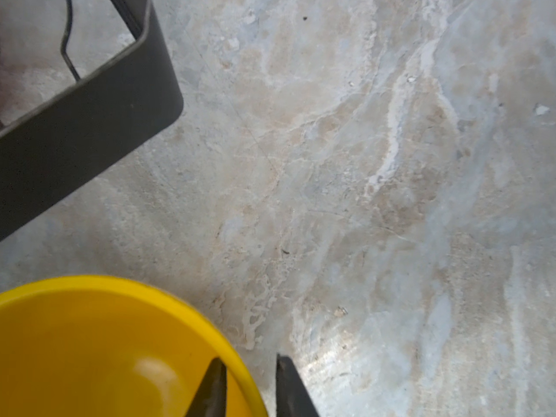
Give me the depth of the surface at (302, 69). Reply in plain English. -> Estimated at 14.8 cm.
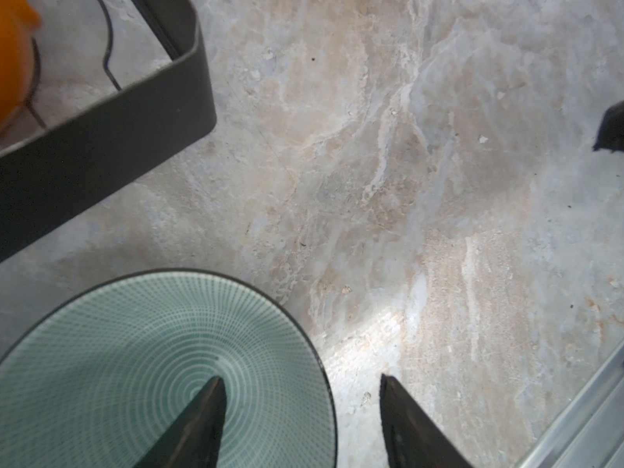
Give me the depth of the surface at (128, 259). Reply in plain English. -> Estimated at 13.1 cm.
